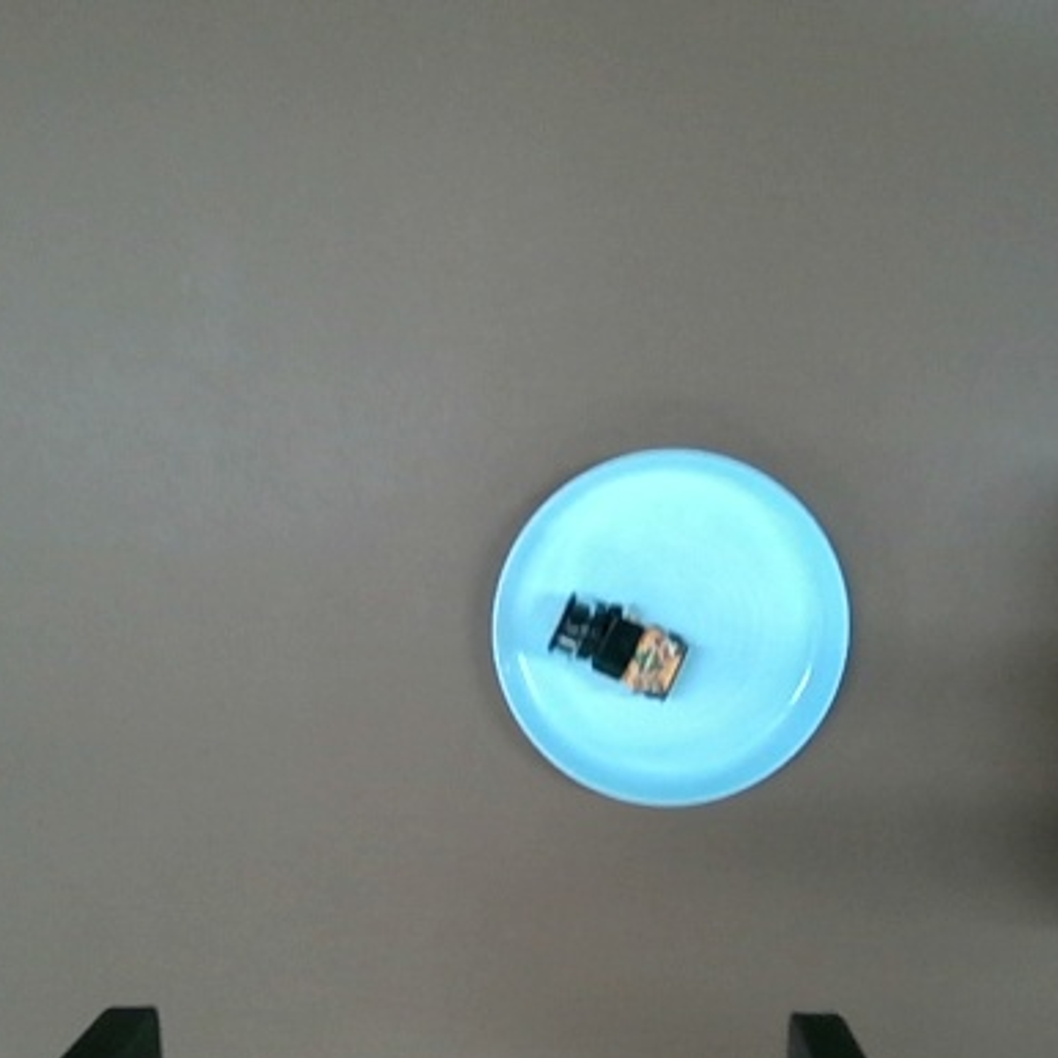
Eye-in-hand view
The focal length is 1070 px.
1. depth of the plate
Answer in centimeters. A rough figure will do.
57
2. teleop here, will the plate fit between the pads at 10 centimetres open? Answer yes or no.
no
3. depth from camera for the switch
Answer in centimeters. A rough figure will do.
54
